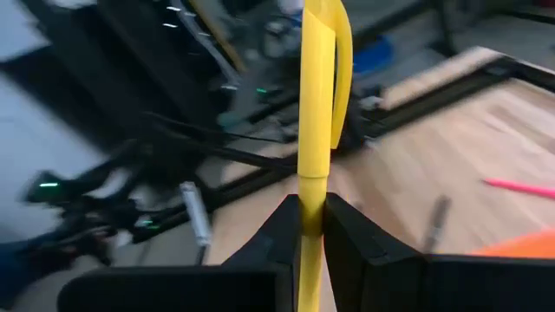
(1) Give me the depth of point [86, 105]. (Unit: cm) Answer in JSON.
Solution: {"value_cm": 264.8}
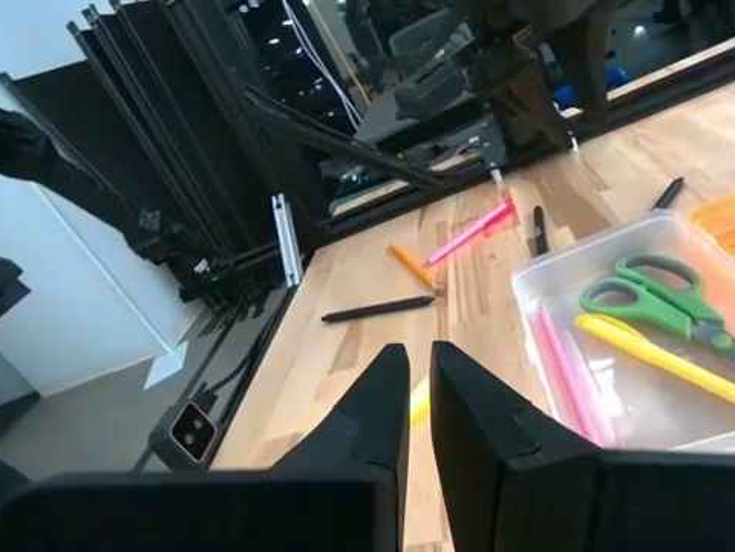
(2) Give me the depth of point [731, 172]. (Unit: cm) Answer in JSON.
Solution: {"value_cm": 45.7}
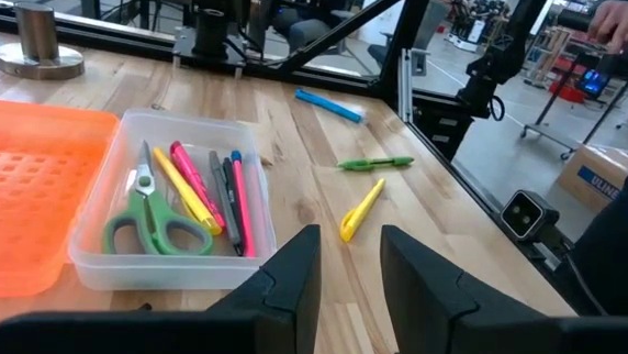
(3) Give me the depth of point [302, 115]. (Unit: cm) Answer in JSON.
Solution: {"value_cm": 57.5}
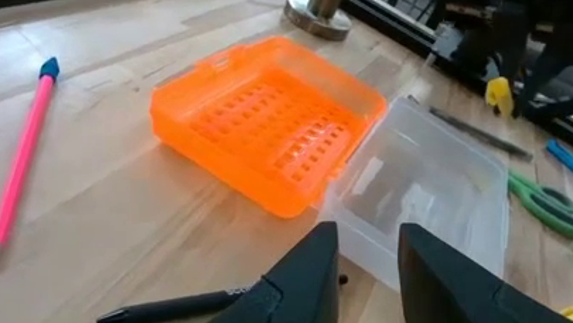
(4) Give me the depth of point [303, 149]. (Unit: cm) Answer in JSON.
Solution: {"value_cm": 38.6}
